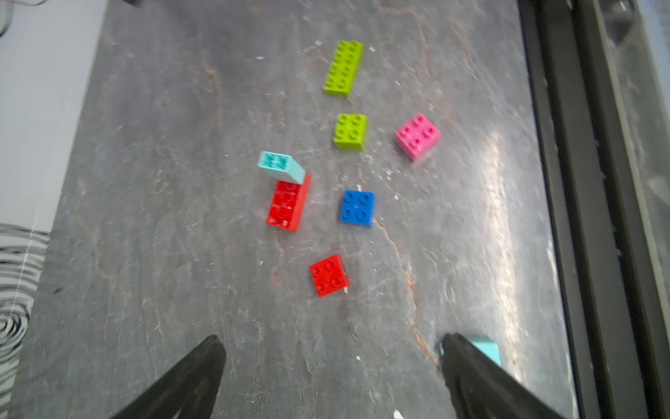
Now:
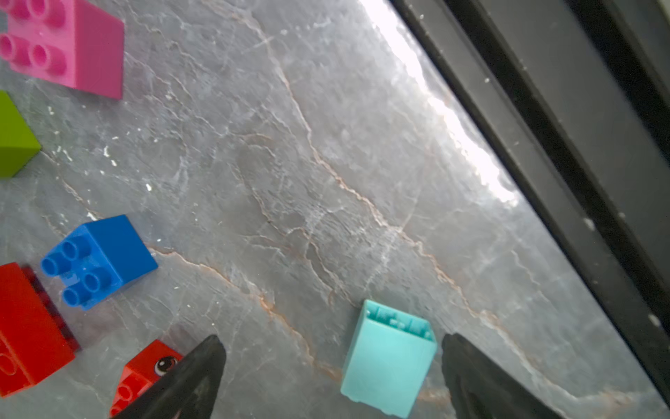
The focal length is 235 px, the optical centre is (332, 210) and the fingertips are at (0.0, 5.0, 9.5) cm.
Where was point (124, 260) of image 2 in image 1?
[354, 213]
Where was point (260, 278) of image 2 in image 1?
[416, 268]
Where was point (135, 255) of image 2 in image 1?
[362, 214]
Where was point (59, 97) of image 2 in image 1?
[388, 142]
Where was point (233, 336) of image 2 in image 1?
[380, 283]
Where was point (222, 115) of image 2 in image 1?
[452, 199]
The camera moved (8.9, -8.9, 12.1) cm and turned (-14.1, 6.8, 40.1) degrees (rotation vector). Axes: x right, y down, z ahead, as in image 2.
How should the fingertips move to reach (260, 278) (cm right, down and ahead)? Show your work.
Same point in image 1: (416, 268)
Lens distortion: small
With the camera's turn undone = (416, 268) rotated by (14.1, -6.8, -40.1) degrees = (385, 157)
Disparity in x = 385 - 260 = 125 px
Pixels from centre = 385 - 332 = 53 px
Depth = (focal length * move right - pixels from centre * move ahead) / disparity = (235 * 8.9 - 53 * 12.1) / 125 = (2091.5 - 641.3) / 125 = 1450.2 / 125 = 11.6 cm
Right of the camera ~ -3.6 cm
Down from the camera ~ 3.1 cm
From the fingertips = (right, down, depth) - fingertips = (-3.6, 3.1, 11.6) - (0.0, 5.0, 9.5) = (-3.6, -1.9, 2.1) cm
Between the fingers? no
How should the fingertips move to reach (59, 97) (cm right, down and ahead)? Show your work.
Same point in image 1: (388, 142)
Lens distortion: small
With the camera's turn undone = (388, 142) rotated by (14.1, -6.8, -40.1) degrees = (282, 65)
Disparity in x = 282 - 59 = 223 px
Pixels from centre = 282 - 332 = -50 px
Depth = (focal length * move right - pixels from centre * move ahead) / disparity = (235 * 8.9 - (-50) * 12.1) / 223 = (2091.5 - (-605)) / 223 = 2696.5 / 223 = 12.1 cm
Right of the camera ~ -14.1 cm
Down from the camera ~ -5.5 cm
From the fingertips = (right, down, depth) - fingertips = (-14.1, -5.5, 12.1) - (0.0, 5.0, 9.5) = (-14.1, -10.5, 2.6) cm
Between the fingers? no
